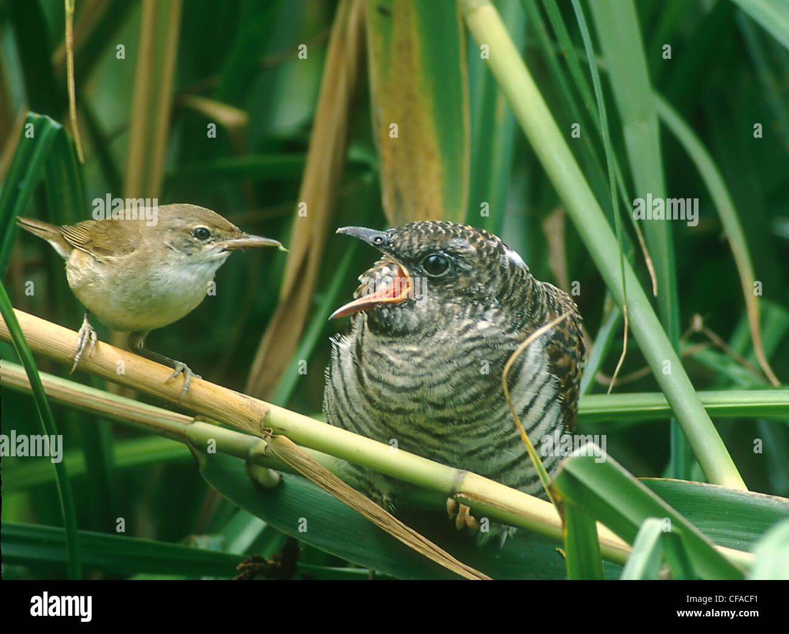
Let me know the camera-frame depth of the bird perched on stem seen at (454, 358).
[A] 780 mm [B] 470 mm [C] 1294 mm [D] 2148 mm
B
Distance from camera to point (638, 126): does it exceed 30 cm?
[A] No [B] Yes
B
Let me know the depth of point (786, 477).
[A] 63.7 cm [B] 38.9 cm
A
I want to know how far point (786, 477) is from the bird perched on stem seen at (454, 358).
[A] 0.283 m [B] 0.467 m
A
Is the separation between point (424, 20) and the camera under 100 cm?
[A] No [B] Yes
B
